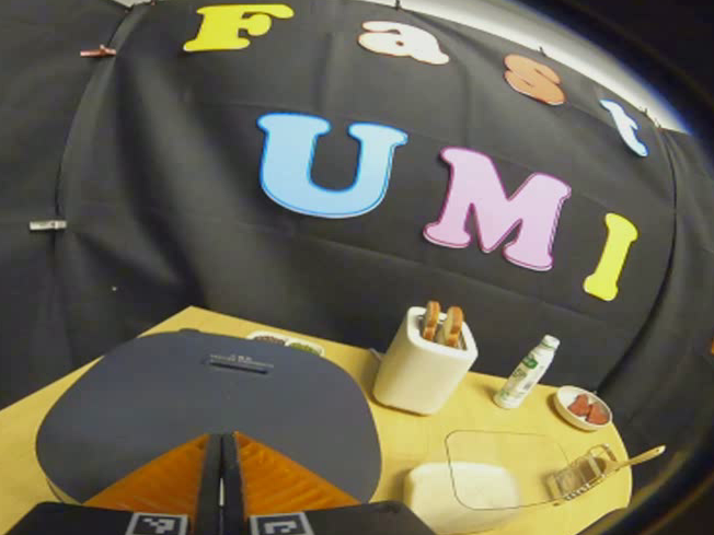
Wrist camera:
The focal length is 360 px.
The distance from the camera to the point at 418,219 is 86.0 centimeters.
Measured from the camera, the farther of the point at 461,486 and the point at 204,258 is the point at 204,258.
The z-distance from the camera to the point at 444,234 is 87.1 centimeters.
